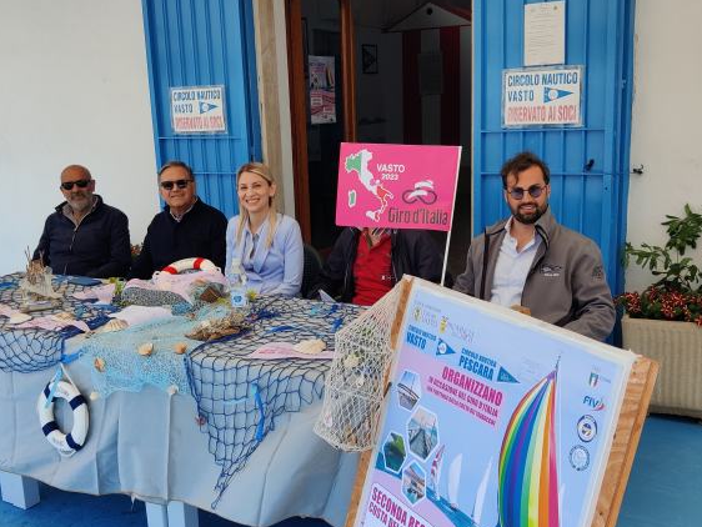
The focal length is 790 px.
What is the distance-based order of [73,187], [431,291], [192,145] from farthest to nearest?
[192,145], [73,187], [431,291]

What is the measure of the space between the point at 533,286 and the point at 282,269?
1.30 m

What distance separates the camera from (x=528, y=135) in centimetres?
419

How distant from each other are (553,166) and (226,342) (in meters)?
2.24

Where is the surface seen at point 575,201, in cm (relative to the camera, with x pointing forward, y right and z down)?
(415, 116, -32)

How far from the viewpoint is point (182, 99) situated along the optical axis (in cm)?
526

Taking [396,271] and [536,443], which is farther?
[396,271]

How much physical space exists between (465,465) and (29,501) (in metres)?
2.17

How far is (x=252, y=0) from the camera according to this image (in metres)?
5.04

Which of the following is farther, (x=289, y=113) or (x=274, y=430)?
(x=289, y=113)

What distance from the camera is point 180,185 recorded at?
4.24 metres

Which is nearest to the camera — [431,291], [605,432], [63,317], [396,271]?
[605,432]

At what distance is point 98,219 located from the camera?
14.9 ft

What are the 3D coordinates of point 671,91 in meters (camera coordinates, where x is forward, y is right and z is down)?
(4.00, 1.59, -0.85)

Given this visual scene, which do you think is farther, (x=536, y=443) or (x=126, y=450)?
(x=126, y=450)

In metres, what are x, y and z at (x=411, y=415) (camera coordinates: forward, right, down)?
(1.97, 0.15, 0.38)

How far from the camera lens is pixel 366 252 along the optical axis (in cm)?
378

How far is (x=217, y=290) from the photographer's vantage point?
3256 mm

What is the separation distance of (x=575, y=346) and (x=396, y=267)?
85.5 inches

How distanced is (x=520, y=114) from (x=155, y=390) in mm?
2493

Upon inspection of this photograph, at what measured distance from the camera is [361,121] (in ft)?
29.7

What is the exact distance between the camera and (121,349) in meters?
2.66

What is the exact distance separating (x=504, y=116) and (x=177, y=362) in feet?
7.96
